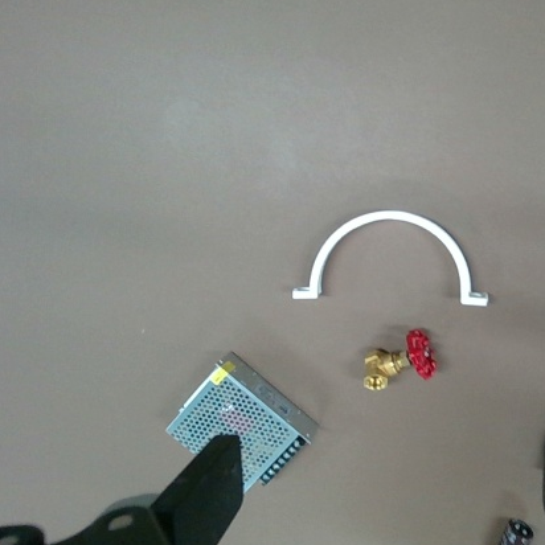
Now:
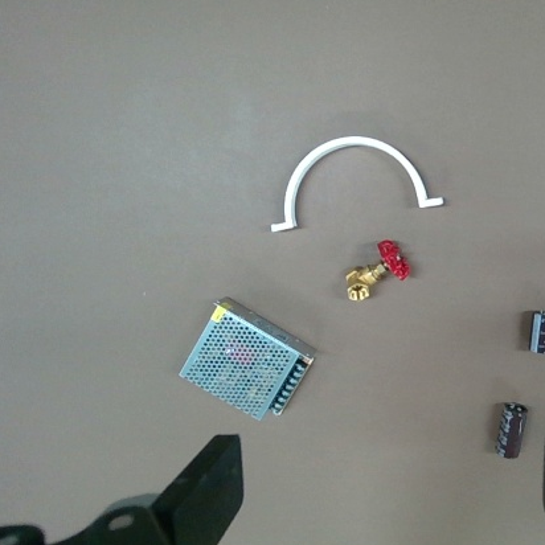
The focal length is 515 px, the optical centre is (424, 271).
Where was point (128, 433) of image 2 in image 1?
[103, 471]
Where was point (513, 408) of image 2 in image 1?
[518, 529]
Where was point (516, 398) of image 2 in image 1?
[523, 517]
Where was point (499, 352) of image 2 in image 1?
[515, 466]
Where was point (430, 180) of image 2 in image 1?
[478, 273]
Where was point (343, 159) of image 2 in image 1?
[386, 231]
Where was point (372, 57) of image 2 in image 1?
[440, 124]
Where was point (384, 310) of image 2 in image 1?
[399, 399]
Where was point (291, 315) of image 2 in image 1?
[298, 385]
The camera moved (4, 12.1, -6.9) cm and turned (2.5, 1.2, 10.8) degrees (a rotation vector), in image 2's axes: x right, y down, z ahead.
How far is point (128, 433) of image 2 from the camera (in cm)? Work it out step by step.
In image 1: (103, 471)
Lens distortion: small
With the camera's turn undone = (103, 471) rotated by (-2.5, -1.2, -10.8) degrees = (128, 560)
Shift in y = 560 − 433 = 127 px
Pixels from centre = 560 − 271 = 289 px
Depth = (focal length × move down − pixels from centre × move ahead) / shift = (515 × 12.1 − 289 × (-6.9)) / 127 = (6231.5 − (-1994.1)) / 127 = 8225.6 / 127 = 64.8 cm
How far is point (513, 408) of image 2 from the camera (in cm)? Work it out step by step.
In image 1: (518, 529)
Lens distortion: small
With the camera's turn undone = (518, 529) rotated by (-2.5, -1.2, -10.8) degrees = (558, 535)
Shift in y = 535 − 408 = 127 px
Pixels from centre = 535 − 271 = 264 px
Depth = (focal length × move down − pixels from centre × move ahead) / shift = (515 × 12.1 − 264 × (-6.9)) / 127 = (6231.5 − (-1821.6)) / 127 = 8053.1 / 127 = 63.4 cm
